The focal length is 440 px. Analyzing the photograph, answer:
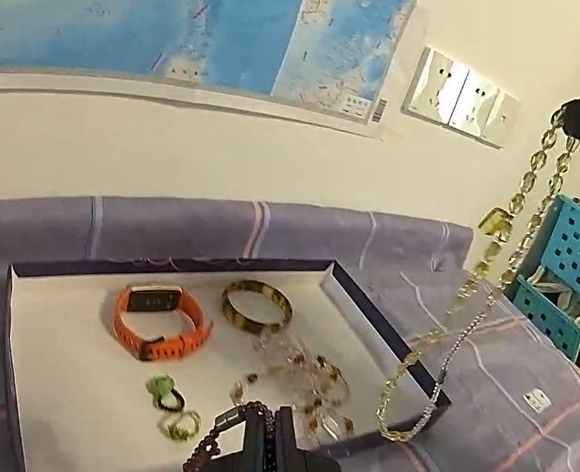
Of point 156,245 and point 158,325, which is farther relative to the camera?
point 156,245

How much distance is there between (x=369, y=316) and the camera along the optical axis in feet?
1.28

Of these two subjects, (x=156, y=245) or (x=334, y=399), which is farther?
(x=156, y=245)

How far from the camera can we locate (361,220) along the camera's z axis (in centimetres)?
54.5

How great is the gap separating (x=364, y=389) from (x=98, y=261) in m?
0.23

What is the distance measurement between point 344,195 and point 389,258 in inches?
4.85

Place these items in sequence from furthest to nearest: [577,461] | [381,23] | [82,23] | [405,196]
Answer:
1. [405,196]
2. [381,23]
3. [577,461]
4. [82,23]

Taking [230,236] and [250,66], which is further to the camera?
[230,236]

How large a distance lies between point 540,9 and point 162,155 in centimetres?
58.6

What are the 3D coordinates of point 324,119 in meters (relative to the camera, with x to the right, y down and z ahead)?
(0.037, -0.125, 0.460)

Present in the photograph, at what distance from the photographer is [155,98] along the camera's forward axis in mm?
356

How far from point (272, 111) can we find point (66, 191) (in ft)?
0.68

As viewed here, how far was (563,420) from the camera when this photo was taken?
0.38 meters

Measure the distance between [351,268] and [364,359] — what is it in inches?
5.67

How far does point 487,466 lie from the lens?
294 mm

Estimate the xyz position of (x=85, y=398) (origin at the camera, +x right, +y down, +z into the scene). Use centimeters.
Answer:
(-12.4, 9.5, 23.3)

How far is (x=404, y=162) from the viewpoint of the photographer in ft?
1.83

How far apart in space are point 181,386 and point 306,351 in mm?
115

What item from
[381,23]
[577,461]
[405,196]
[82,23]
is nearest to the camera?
[82,23]

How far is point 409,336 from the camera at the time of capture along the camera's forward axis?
0.42 m

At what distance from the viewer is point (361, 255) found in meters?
0.56

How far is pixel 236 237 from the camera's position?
445 millimetres

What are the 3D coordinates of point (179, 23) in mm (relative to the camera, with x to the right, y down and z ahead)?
(-87, -180, 328)
